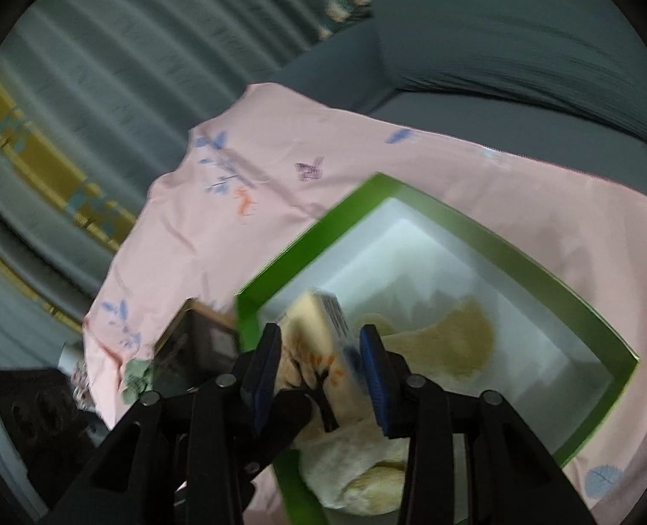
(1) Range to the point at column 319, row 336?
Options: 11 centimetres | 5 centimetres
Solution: 11 centimetres
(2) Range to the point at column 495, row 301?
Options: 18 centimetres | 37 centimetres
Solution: 18 centimetres
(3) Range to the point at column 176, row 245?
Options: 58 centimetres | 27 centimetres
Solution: 58 centimetres
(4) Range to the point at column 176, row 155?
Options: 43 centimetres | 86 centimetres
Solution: 86 centimetres
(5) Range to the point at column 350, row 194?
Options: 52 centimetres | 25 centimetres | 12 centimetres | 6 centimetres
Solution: 25 centimetres
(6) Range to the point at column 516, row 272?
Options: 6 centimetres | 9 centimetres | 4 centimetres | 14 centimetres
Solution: 14 centimetres
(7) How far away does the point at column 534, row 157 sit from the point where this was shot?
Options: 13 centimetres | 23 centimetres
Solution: 23 centimetres
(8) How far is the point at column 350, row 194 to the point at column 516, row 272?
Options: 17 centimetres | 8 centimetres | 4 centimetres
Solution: 17 centimetres
